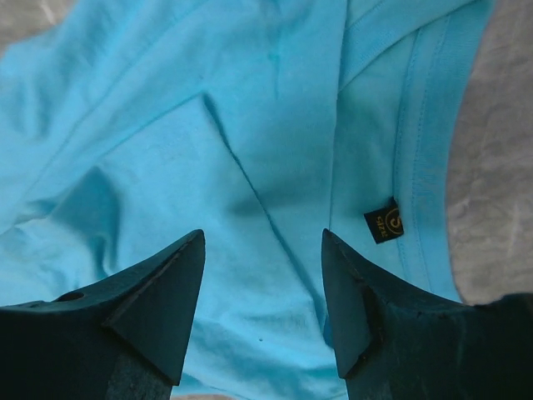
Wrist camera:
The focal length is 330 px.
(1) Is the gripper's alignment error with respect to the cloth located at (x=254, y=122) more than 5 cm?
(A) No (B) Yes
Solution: A
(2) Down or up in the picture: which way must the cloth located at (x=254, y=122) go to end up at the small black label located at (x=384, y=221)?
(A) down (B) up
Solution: A
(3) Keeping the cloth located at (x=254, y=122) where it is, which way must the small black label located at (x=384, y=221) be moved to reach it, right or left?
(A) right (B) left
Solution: B
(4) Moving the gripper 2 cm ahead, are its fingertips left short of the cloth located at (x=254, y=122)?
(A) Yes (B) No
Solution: A
